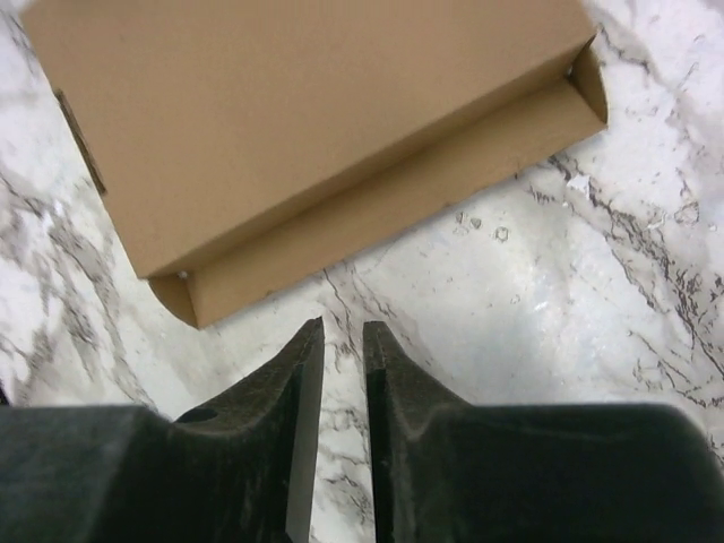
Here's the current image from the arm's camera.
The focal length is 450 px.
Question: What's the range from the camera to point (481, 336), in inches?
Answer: 7.7 inches

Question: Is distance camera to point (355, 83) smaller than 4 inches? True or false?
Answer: false

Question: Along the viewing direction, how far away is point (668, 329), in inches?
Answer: 7.1 inches

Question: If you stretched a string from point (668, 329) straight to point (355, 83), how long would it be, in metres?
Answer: 0.159 metres

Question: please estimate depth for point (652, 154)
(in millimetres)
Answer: 178 millimetres

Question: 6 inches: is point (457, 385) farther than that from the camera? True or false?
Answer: true

